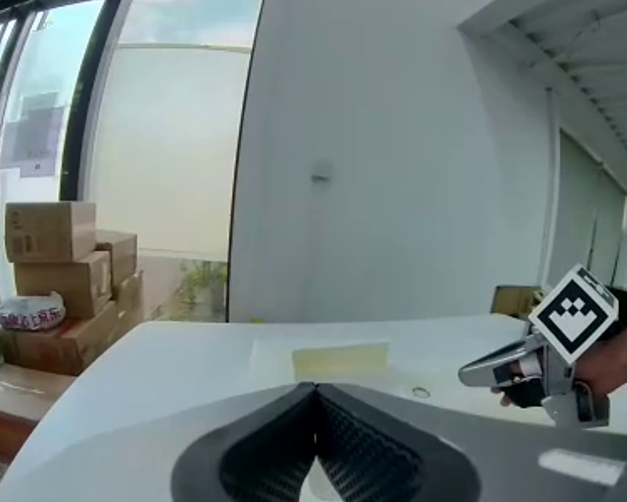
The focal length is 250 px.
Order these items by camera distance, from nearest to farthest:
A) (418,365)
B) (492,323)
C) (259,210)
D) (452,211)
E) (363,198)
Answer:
1. (418,365)
2. (492,323)
3. (259,210)
4. (363,198)
5. (452,211)

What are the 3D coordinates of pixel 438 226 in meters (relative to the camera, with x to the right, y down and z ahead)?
(0.694, -0.138, 1.317)

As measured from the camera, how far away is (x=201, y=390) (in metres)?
0.32

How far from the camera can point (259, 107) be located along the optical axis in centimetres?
100.2

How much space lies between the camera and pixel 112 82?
106.6 centimetres

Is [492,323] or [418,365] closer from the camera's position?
[418,365]

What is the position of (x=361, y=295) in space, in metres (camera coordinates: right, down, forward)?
(0.246, 0.224, 1.250)

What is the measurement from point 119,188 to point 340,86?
4.146 ft

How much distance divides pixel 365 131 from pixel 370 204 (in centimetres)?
35.6

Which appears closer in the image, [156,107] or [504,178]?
[156,107]

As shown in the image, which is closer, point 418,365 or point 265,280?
point 418,365

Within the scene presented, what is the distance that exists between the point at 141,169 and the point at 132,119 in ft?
0.98

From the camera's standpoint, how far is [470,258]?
4.636 feet

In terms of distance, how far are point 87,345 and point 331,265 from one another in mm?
994

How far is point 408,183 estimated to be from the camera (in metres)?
1.23

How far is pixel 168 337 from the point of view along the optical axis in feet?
1.50

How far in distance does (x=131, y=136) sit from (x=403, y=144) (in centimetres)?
145.5

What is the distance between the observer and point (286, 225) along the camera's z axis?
1110mm

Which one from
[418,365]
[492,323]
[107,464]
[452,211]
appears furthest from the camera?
[452,211]

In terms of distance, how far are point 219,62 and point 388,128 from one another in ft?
3.33

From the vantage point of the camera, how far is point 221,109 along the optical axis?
124.4 centimetres

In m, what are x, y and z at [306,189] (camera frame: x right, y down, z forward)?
(-0.029, -0.274, 1.112)

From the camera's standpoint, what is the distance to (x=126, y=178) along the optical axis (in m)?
1.17
